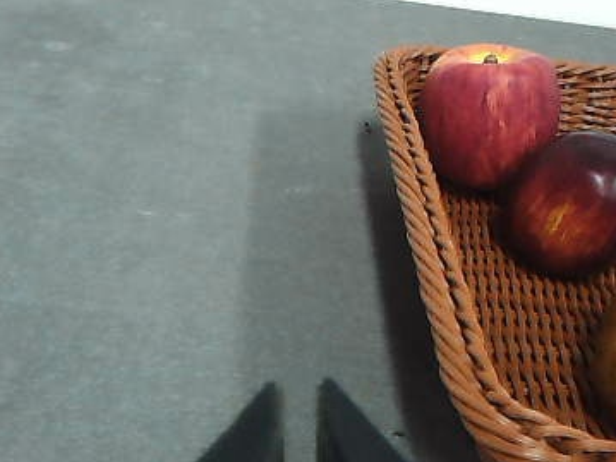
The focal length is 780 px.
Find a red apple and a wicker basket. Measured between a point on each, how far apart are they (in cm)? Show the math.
Red apple: pixel (488, 105), depth ≈ 36.6 cm
Wicker basket: pixel (512, 327), depth ≈ 31.7 cm
Offset across the image ≈ 9.7 cm
Depth offset = 36.6 - 31.7 = 4.9 cm
Total distance = √(offset across the image² + depth offset²) = √(9.7² + 4.9²) = 10.9 cm
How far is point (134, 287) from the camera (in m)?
0.320
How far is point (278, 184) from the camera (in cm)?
40.5
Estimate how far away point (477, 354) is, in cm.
22.1
